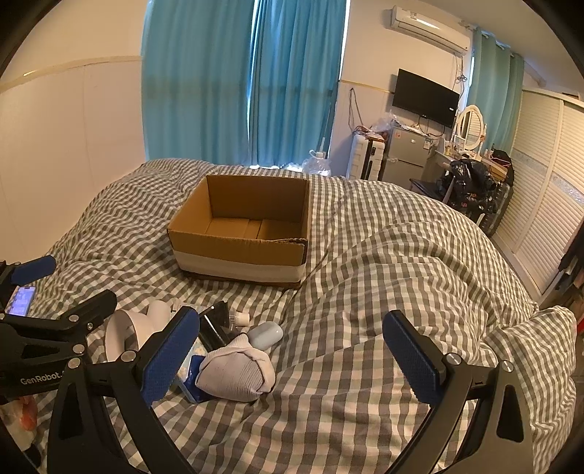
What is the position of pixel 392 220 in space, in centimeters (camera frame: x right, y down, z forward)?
(22.8, -5.7, 47.3)

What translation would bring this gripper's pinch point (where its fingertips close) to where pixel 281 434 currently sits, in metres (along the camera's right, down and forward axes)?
(-0.009, 0.111, 0.000)

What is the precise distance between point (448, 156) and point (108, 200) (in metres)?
2.549

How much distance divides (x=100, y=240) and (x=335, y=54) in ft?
8.334

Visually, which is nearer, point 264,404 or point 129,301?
point 264,404

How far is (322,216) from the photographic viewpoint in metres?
0.531

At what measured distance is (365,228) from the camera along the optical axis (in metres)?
0.461

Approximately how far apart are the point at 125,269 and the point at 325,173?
1728 millimetres

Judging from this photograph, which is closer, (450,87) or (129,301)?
(129,301)

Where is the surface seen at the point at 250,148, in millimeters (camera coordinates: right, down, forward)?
(-473, -1110, 2399)

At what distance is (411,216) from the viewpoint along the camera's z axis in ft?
1.469

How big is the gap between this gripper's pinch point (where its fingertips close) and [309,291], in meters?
0.226

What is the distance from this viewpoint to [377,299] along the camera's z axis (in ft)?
0.824

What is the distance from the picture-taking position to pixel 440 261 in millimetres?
310

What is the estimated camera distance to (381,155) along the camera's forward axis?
181.1 centimetres

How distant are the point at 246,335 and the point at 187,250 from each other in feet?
0.545

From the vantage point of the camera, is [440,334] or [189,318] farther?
[440,334]

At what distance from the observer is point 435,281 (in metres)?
0.265

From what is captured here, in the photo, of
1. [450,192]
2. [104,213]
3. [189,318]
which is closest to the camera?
[189,318]

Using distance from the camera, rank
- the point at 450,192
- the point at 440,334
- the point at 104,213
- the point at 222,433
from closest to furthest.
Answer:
the point at 222,433 → the point at 440,334 → the point at 104,213 → the point at 450,192

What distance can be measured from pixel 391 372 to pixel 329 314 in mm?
116

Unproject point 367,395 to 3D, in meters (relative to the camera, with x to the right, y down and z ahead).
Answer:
(0.060, 0.119, 0.141)

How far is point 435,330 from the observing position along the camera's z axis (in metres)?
0.193

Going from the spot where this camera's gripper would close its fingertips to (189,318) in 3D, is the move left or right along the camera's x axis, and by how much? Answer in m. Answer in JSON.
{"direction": "left", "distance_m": 0.049}

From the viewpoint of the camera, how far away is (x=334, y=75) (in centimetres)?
182.8

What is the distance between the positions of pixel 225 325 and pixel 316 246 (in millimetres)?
256

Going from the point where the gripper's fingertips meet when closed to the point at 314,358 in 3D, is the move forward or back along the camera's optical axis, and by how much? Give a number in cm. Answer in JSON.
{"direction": "forward", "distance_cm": 7.0}
